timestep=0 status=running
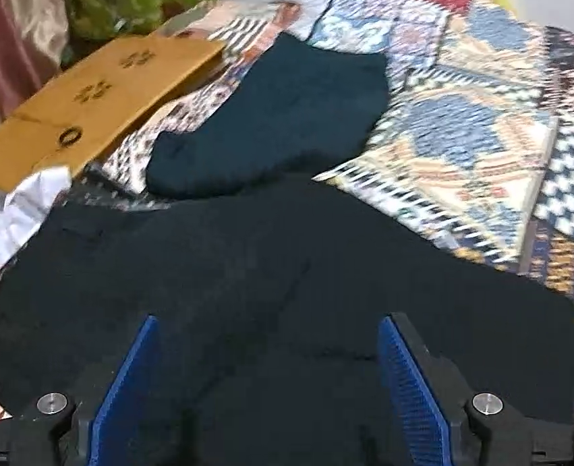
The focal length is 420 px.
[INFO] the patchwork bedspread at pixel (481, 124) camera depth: 15 in
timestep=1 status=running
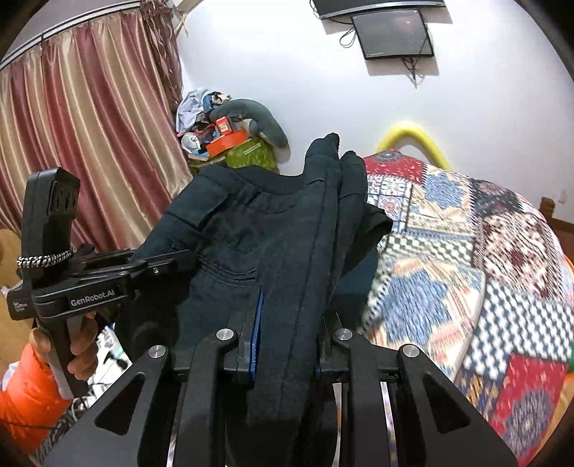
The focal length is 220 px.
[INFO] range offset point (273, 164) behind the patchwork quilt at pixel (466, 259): 53 in
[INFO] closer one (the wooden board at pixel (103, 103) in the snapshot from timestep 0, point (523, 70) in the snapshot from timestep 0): Point (523, 70) in the snapshot from timestep 0
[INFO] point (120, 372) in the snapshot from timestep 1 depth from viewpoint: 19 in
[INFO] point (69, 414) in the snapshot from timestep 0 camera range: 3 in
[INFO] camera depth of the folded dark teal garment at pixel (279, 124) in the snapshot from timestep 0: 19 in
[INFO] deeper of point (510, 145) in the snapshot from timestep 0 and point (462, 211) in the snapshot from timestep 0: Point (510, 145) in the snapshot from timestep 0
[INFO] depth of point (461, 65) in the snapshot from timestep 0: 22 in
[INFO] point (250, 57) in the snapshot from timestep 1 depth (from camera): 47 in
